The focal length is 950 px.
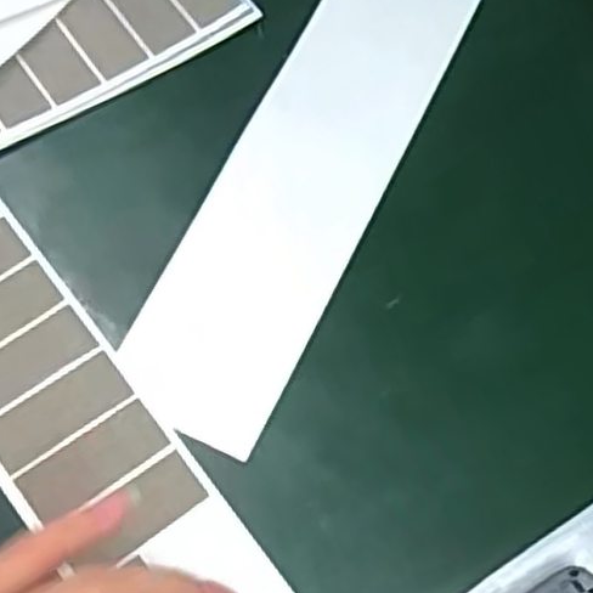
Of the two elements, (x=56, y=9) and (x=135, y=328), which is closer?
(x=135, y=328)

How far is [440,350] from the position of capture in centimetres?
33.8

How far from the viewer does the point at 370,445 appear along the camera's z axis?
321 mm

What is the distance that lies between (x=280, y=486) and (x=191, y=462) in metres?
0.031

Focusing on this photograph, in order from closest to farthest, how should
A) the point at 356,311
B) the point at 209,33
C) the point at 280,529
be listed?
the point at 280,529, the point at 356,311, the point at 209,33

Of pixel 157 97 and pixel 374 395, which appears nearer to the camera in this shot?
pixel 374 395

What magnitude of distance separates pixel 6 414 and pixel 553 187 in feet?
0.708

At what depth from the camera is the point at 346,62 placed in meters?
0.381

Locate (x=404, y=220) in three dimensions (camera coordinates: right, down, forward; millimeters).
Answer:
(39, -27, 358)

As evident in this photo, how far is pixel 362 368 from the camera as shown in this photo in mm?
332

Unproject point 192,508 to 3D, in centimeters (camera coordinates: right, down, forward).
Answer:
(-3.4, 6.9, 30.4)

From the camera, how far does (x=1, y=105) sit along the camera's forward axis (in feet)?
1.188

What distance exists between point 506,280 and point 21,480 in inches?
7.25

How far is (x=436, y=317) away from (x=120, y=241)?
117 mm

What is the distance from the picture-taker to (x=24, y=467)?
30.4 cm

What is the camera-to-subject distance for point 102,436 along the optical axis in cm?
31.2

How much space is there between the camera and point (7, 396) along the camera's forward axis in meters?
0.315

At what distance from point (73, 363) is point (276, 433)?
74 millimetres

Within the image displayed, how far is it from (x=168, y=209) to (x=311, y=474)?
11.2 centimetres

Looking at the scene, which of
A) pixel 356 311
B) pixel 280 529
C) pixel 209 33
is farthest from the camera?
pixel 209 33

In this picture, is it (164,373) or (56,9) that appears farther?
(56,9)

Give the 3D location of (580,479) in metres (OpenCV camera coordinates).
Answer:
(0.094, 0.061, 0.317)

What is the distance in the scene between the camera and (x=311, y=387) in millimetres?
327
